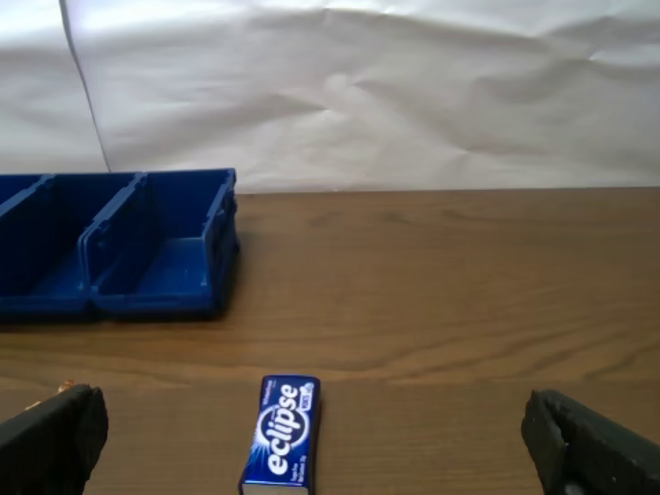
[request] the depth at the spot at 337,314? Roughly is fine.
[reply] 0.39 meters
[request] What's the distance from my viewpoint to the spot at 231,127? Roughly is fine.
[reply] 0.56 meters
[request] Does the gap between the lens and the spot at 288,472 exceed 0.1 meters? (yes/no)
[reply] yes
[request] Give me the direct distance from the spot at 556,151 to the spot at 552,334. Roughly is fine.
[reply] 0.31 meters
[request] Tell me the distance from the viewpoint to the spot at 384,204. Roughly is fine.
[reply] 0.58 meters
